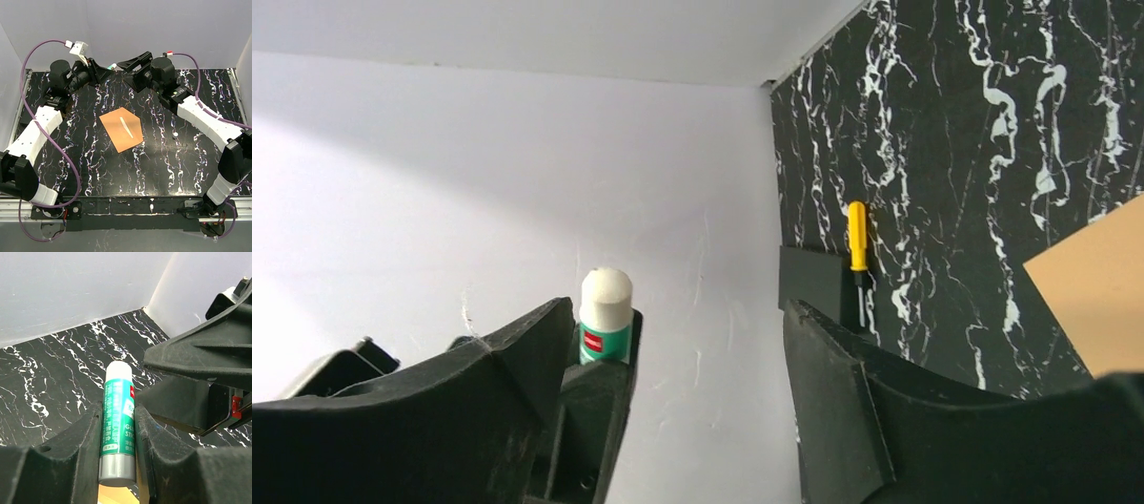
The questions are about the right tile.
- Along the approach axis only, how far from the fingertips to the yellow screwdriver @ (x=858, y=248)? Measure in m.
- 0.268 meters
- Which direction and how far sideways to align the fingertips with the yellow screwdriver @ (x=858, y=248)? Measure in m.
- 0.200 meters to the right
